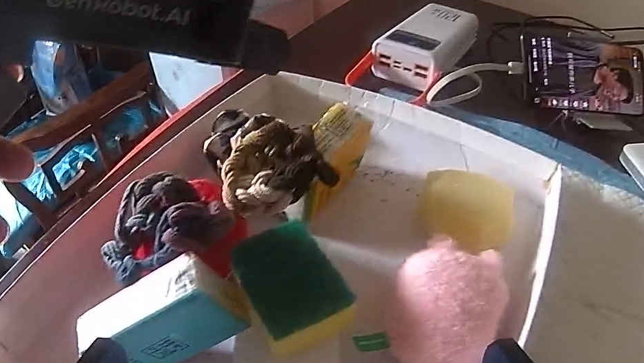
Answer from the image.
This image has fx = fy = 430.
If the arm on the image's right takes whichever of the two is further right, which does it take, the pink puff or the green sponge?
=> The pink puff.
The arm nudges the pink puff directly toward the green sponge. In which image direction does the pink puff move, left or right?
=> Left.
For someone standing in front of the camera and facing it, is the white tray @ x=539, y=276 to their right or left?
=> Left.
